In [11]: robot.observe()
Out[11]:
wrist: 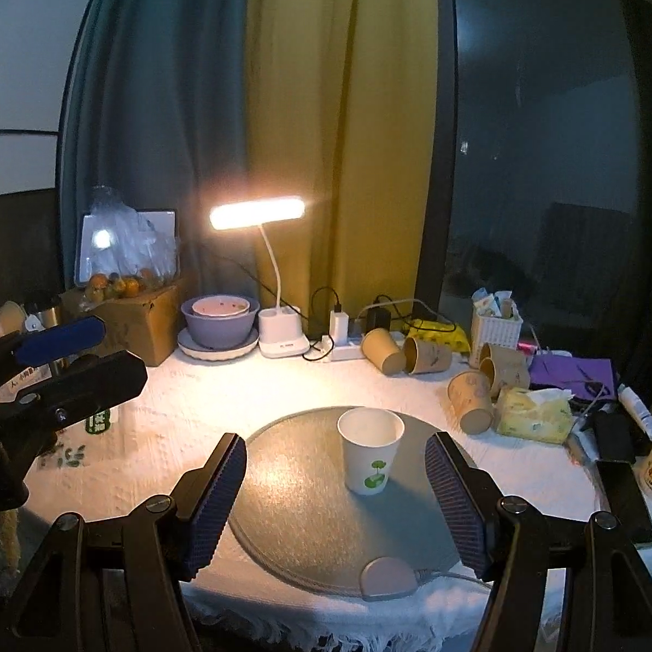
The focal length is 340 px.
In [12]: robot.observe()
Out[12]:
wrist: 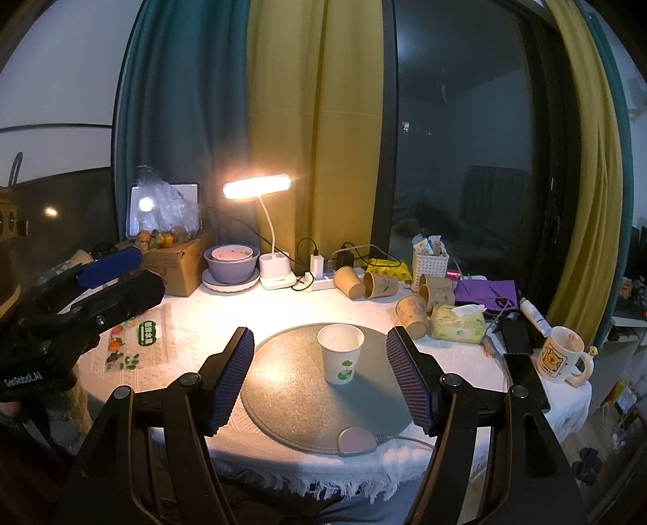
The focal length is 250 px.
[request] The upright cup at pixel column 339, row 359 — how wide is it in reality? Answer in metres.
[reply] About 0.059m.
